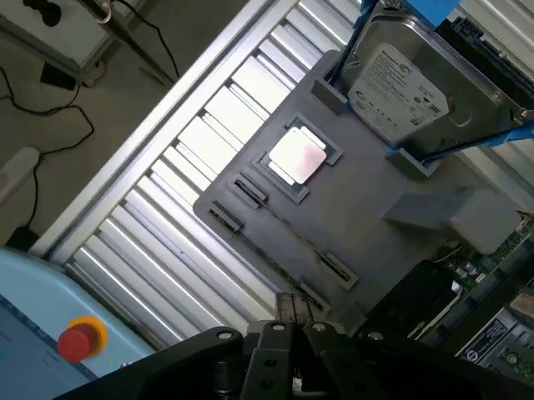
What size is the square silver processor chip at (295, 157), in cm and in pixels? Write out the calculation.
Real size: about 4.8 cm
Opposite edges: (280, 175), (315, 136)
Size in the image = sqrt((315 - 280)^2 + (175 - 136)^2) = 52 px
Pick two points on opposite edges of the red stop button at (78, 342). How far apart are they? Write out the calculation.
Real size: about 2.8 cm
Opposite edges: (66, 330), (90, 353)
Size in the image = sqrt((90 - 66)^2 + (353 - 330)^2) = 33 px
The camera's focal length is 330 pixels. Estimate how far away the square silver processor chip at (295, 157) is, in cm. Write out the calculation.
Distance from the camera = focal length * real size / size in the image = 330 * 4.8 / 52 = 30.5 cm
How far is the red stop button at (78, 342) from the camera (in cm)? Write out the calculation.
Distance from the camera = focal length * real size / size in the image = 330 * 2.8 / 33 = 28.0 cm
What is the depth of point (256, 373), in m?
0.079
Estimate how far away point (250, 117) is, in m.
0.323
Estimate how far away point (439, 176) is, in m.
0.309
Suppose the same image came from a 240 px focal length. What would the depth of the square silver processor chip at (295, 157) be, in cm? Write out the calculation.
Distance from the camera = focal length * real size / size in the image = 240 * 4.8 / 52 = 22.2 cm
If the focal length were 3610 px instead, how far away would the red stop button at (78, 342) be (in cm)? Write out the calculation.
Distance from the camera = focal length * real size / size in the image = 3610 * 2.8 / 33 = 306.3 cm
